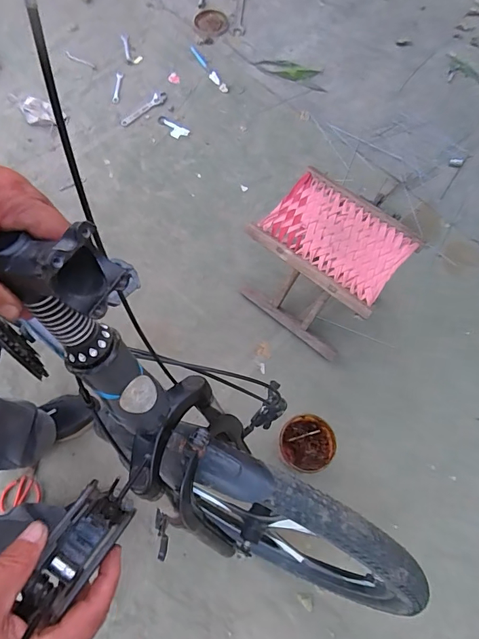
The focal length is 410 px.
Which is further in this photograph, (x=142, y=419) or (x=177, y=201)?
(x=177, y=201)

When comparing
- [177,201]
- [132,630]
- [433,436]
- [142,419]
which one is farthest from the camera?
[177,201]

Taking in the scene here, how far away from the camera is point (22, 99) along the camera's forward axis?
4.307 ft

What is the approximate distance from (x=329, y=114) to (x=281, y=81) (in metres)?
0.20

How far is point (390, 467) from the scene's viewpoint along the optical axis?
3.279 feet

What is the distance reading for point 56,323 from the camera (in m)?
0.31

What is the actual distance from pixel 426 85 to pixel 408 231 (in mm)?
762

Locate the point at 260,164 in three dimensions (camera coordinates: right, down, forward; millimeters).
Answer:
(67, -487, 1289)

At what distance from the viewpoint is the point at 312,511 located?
47.4 cm

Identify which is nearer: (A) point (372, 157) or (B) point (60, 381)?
(B) point (60, 381)

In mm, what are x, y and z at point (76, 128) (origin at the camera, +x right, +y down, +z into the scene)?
(-527, -617, 1326)

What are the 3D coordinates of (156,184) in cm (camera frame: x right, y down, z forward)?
(-25.4, -41.3, 125.3)

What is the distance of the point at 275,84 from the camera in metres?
1.36

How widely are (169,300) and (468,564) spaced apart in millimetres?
938

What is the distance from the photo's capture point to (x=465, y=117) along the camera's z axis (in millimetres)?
1271

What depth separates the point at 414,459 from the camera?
1001mm

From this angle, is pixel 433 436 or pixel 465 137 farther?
pixel 465 137

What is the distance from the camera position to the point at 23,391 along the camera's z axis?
40.84 inches

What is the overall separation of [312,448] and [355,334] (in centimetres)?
33.0

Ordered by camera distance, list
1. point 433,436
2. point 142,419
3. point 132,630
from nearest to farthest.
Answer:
point 142,419 → point 132,630 → point 433,436

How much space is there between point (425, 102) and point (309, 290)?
747mm

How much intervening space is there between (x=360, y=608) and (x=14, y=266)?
3.258 ft

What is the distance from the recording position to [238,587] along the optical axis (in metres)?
0.89
